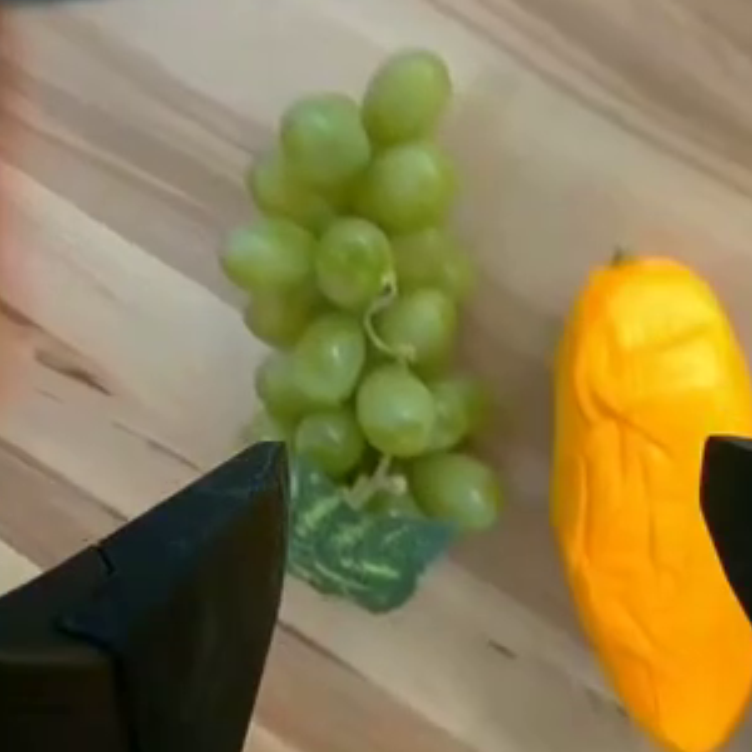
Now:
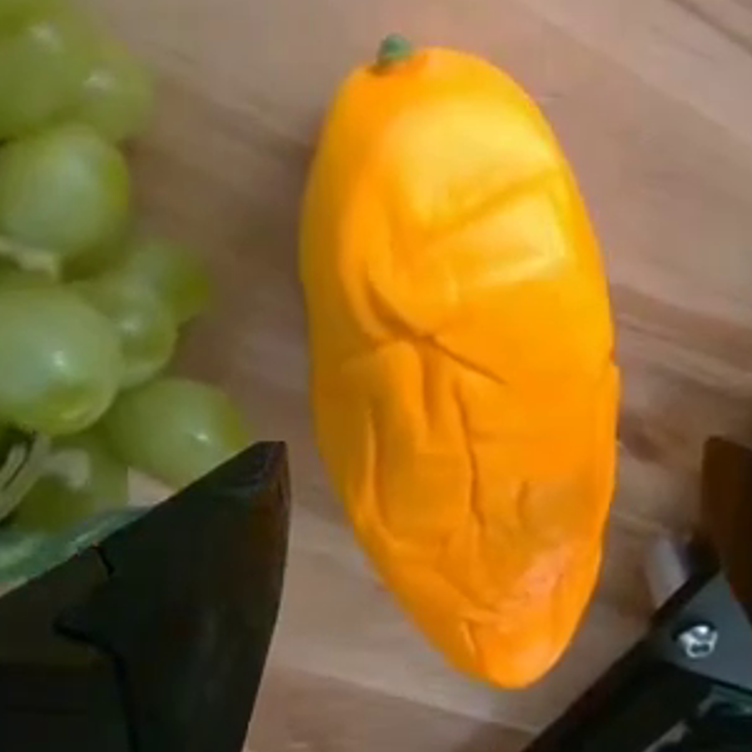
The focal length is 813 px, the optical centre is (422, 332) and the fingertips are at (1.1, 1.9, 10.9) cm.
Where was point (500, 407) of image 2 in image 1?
[670, 475]
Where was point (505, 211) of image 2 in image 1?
[680, 347]
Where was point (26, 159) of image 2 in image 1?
[408, 301]
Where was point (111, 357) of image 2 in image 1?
[430, 417]
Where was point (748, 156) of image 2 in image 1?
out of view
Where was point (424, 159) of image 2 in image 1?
[633, 313]
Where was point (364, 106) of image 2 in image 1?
[601, 284]
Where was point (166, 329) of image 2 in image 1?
[461, 421]
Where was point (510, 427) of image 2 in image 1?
[680, 490]
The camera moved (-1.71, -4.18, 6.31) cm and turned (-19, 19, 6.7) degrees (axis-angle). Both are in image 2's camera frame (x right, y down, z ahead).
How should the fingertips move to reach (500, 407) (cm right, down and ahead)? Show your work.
In image 1: (670, 475)
Lens distortion: small
Corrected for the turn = (670, 475) rotated by (19, -19, -6.7) degrees = (390, 188)
Parallax in y = 188 - 407 = -219 px
Pixels from centre = 188 - 332 = -144 px
Depth = (focal length * move down - pixels from centre * move ahead) / parallax = (813 * (-4.18) - (-144) * 6.31) / (-219) = (-3398.34 - (-908.64)) / (-219) = -2489.7 / (-219) = 11.4 cm
Right of the camera = (x - centre x) * depth / focal length = (500 - 422) * 11.4 / 813 = 1.1 cm
Down from the camera = (y - centre y) * depth / focal length = (407 - 332) * 11.4 / 813 = 1.1 cm
From the fingertips = (right, down, depth) - fingertips = (1.1, 1.1, 11.4) - (1.1, 1.9, 10.9) = (0.0, -0.8, 0.5) cm
Between the fingers? maybe
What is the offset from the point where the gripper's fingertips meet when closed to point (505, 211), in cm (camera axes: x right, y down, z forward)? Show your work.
In image 1: (680, 347)
Lens distortion: small
Corrected for the turn = (680, 347) rotated by (19, -19, -6.7) degrees = (390, 58)
Parallax in y = 58 - 211 = -153 px
Pixels from centre = 58 - 332 = -274 px
Depth = (focal length * move down - pixels from centre * move ahead) / parallax = (813 * (-4.18) - (-274) * 6.31) / (-153) = (-3398.34 - (-1728.94)) / (-153) = -1669.4 / (-153) = 10.9 cm
Right of the camera = (x - centre x) * depth / focal length = (505 - 422) * 10.9 / 813 = 1.1 cm
Down from the camera = (y - centre y) * depth / focal length = (211 - 332) * 10.9 / 813 = -1.6 cm
From the fingertips = (right, down, depth) - fingertips = (1.1, -1.6, 10.9) - (1.1, 1.9, 10.9) = (0.0, -3.5, 0.0) cm
Between the fingers? no
